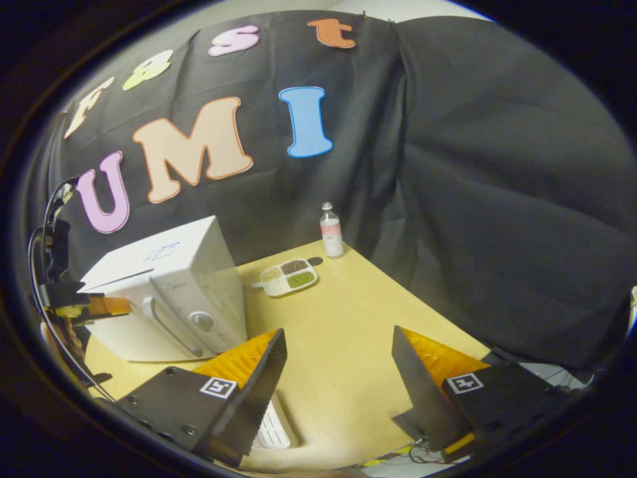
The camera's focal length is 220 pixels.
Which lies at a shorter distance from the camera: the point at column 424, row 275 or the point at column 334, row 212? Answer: That would be the point at column 334, row 212.
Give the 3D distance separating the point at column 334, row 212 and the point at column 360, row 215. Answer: 11.8 cm or so.
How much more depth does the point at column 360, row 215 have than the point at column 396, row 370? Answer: 54.9 cm more distance.
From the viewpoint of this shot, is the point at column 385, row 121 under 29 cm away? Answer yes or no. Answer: No.
